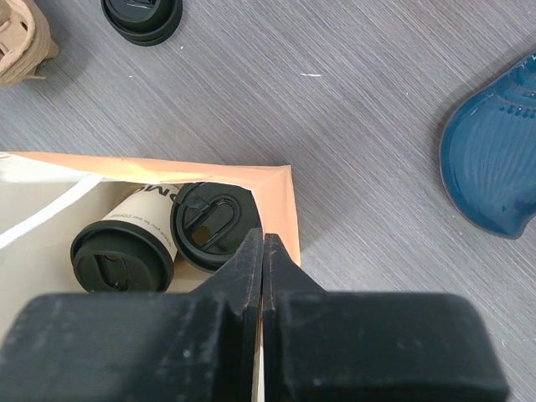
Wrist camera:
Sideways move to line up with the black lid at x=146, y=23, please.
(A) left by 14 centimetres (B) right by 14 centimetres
A
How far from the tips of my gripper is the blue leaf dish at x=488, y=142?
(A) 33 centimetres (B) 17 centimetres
A
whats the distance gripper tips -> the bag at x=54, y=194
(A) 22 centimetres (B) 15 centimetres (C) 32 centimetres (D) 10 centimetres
A
